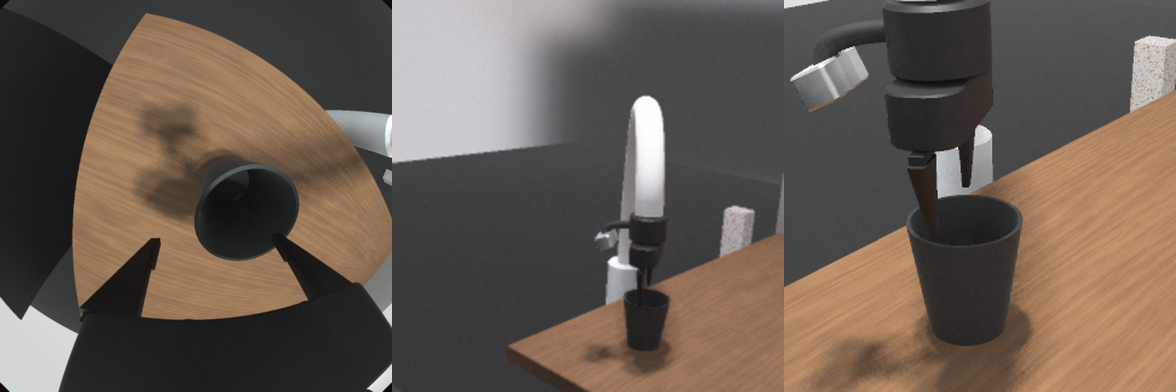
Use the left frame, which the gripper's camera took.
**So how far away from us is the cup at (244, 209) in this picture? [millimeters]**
Maybe 191 mm.

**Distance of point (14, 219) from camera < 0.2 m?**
No.

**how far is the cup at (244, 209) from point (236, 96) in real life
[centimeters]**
It comes to 13.1 cm.

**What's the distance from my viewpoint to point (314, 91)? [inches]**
I'd estimate 26.4 in.

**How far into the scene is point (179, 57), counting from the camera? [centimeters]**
It's about 14.3 cm away.

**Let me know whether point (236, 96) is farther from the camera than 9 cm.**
Yes.

